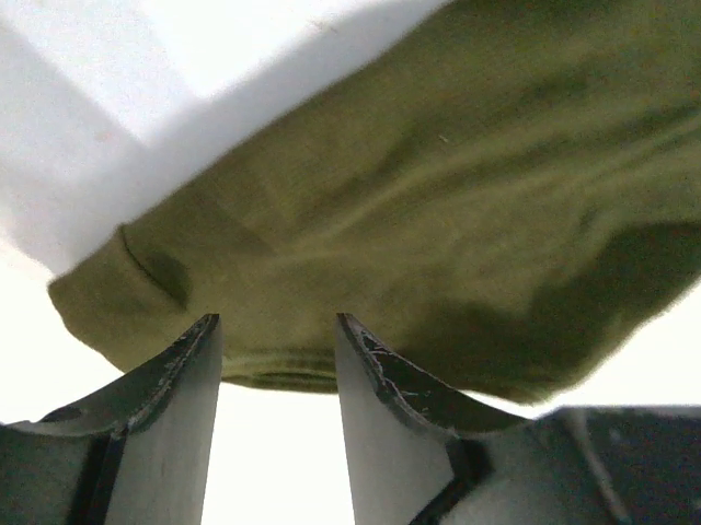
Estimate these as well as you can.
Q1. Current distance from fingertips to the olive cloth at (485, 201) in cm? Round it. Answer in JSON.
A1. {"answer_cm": 8}

